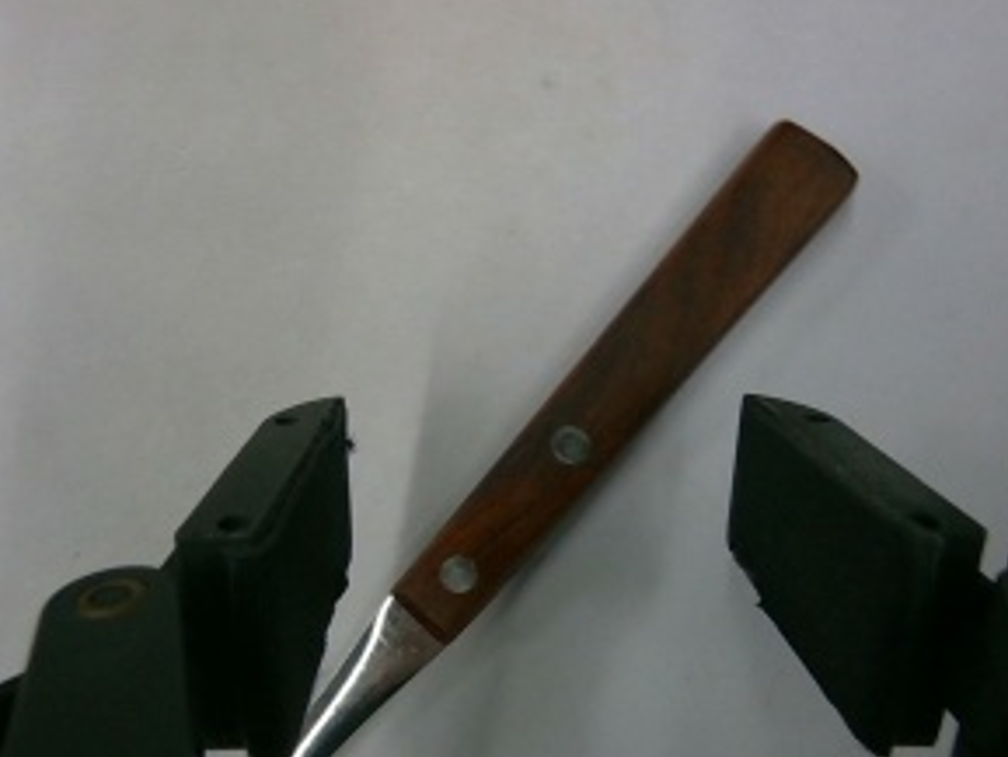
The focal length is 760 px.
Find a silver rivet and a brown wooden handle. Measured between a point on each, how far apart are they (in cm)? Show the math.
Silver rivet: pixel (455, 573), depth ≈ 12.0 cm
Brown wooden handle: pixel (790, 183), depth ≈ 11.7 cm
Difference across the image ≈ 8.0 cm
Depth difference = 12.0 - 11.7 = 0.3 cm
Total distance = √(difference across the image² + depth difference²) = √(8.0² + 0.3²) = 8.0 cm
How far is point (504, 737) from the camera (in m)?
0.13
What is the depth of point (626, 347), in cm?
11.8
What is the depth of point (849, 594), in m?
0.07
